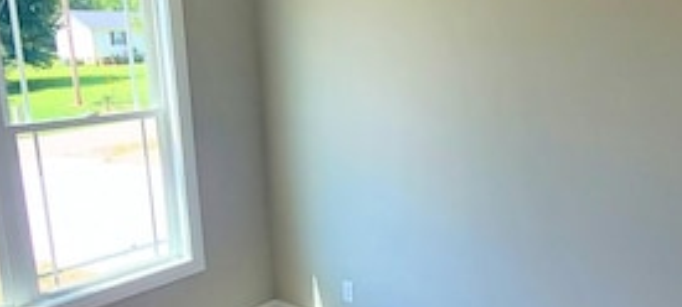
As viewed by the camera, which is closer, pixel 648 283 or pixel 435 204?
pixel 648 283

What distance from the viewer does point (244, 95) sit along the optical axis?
3.55 metres

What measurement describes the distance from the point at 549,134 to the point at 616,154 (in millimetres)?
280

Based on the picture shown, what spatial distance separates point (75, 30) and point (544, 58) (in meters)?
2.08

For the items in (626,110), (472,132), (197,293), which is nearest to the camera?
(626,110)

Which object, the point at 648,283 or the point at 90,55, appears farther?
the point at 90,55

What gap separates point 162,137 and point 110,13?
64 centimetres

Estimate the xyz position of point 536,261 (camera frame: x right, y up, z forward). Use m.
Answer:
(0.86, -0.47, 2.64)

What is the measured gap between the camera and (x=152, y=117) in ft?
10.8

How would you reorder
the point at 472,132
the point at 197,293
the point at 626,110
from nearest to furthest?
1. the point at 626,110
2. the point at 472,132
3. the point at 197,293

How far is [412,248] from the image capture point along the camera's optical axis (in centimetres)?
312

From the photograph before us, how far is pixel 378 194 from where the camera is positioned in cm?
321

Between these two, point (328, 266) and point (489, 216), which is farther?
point (328, 266)

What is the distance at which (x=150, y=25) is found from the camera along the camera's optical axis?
3199 mm

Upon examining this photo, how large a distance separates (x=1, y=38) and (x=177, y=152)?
36.7 inches

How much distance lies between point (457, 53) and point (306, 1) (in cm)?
95

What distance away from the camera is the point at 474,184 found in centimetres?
279

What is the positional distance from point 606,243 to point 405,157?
1.03 m

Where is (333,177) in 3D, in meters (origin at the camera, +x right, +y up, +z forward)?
(-0.02, -0.13, 3.40)

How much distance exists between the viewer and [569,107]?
2420mm

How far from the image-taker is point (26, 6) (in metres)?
2.82

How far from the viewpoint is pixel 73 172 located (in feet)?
10.0

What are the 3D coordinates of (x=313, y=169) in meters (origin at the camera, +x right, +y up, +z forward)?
(-0.13, -0.09, 3.49)
